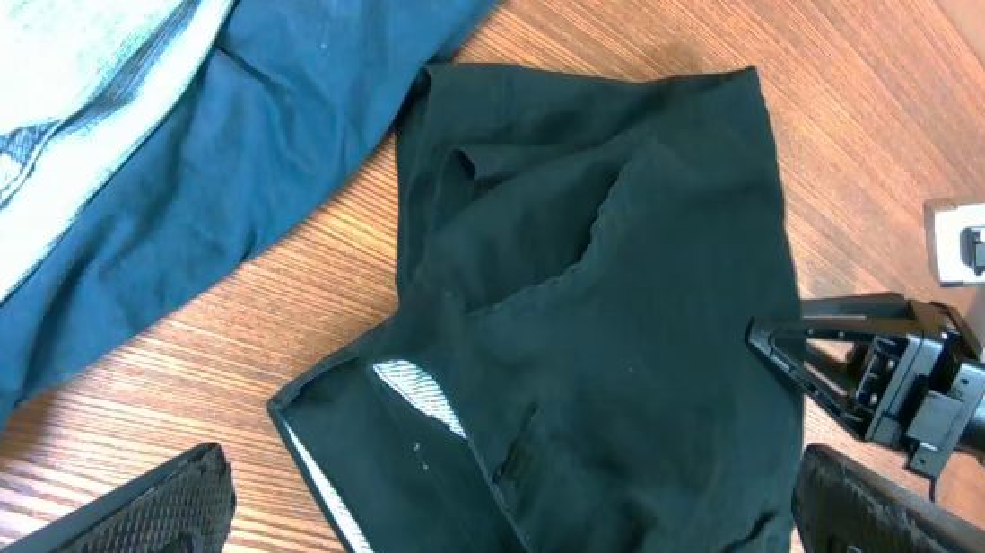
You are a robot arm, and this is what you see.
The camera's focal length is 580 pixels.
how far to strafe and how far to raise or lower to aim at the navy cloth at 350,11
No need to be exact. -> The planar move that aligns the end effector with the navy cloth at 350,11 is 7 cm left and 6 cm up.
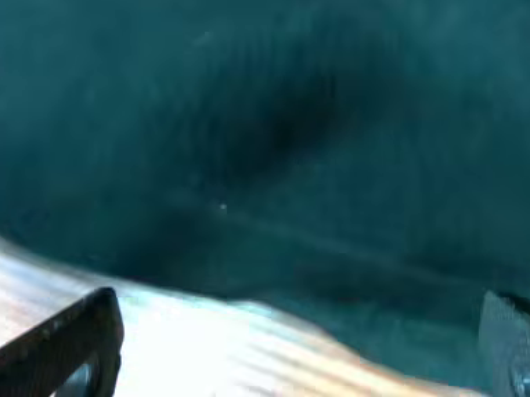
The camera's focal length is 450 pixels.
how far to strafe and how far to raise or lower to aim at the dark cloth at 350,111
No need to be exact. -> The planar move that aligns the end effector with the dark cloth at 350,111 is 1 cm right and 3 cm up.
